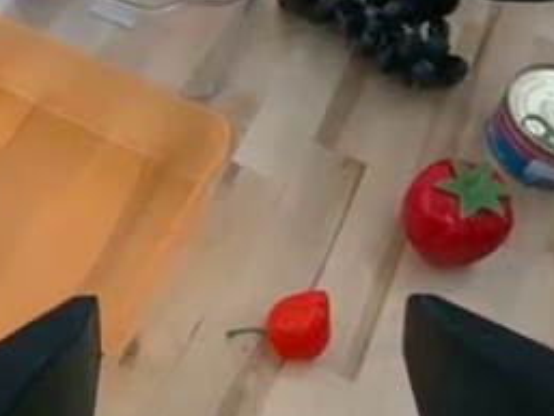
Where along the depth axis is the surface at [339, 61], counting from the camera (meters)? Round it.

Roughly 0.56 meters.

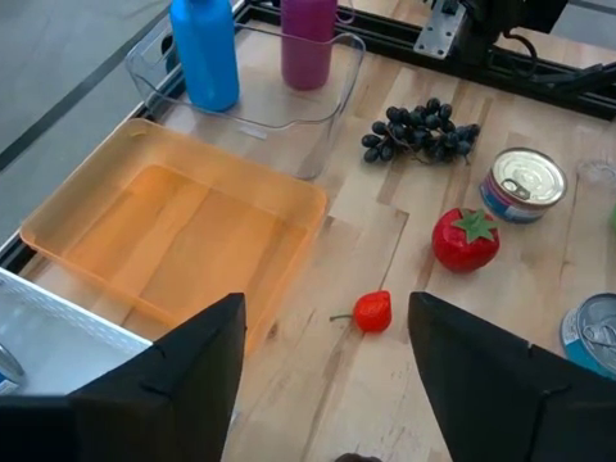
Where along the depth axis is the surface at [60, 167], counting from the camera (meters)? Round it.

Roughly 1.62 meters.

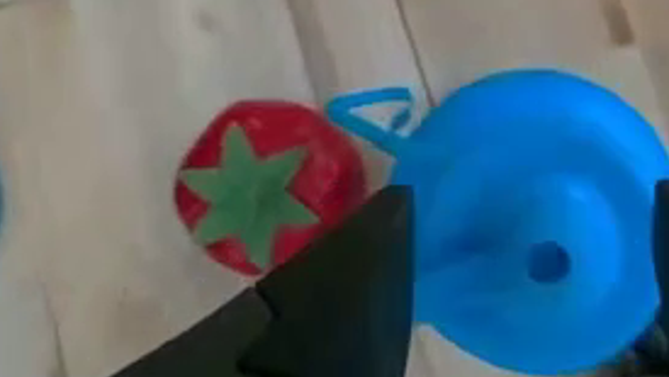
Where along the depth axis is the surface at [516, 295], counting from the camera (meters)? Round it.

Roughly 0.13 meters.

